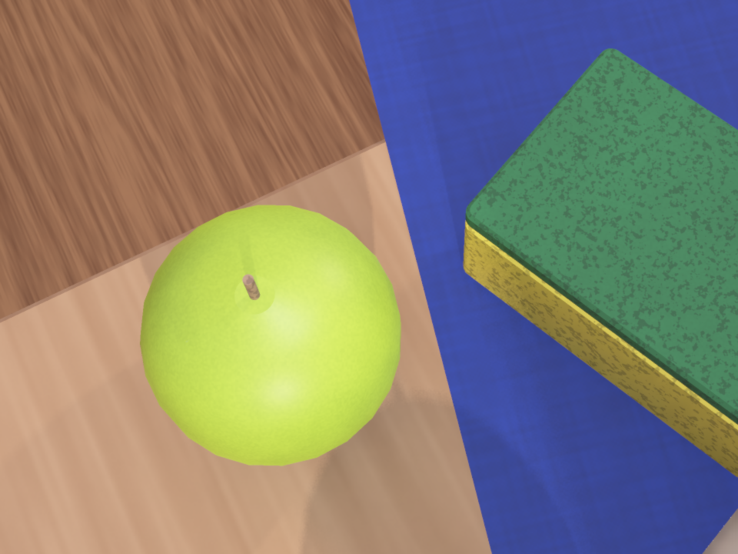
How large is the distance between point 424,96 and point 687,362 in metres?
0.12

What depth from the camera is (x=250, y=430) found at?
0.28m

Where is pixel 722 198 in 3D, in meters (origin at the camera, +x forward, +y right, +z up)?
(0.297, 0.086, 0.019)

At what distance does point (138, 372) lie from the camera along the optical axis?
333 mm

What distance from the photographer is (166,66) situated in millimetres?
1326

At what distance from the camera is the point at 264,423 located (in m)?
0.28

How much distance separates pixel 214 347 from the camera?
0.899 feet

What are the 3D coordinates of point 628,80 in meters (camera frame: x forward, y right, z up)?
(0.310, 0.066, 0.050)

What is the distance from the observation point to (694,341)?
0.934 ft

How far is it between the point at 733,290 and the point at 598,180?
0.138 ft

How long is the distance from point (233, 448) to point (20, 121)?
3.619ft

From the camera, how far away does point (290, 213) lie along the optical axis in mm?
293

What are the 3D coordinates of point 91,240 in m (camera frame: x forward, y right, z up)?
(1.259, -0.287, 0.038)

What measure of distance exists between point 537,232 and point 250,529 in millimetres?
107

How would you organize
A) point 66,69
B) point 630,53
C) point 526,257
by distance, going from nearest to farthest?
1. point 526,257
2. point 630,53
3. point 66,69

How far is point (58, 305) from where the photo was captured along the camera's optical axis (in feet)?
1.12

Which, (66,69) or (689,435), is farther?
(66,69)

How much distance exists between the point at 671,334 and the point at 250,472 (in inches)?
4.54

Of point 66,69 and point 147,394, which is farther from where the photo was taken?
point 66,69

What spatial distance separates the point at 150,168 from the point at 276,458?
1.03 metres

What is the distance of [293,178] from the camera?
1.27 metres

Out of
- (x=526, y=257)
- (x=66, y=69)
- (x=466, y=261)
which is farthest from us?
(x=66, y=69)
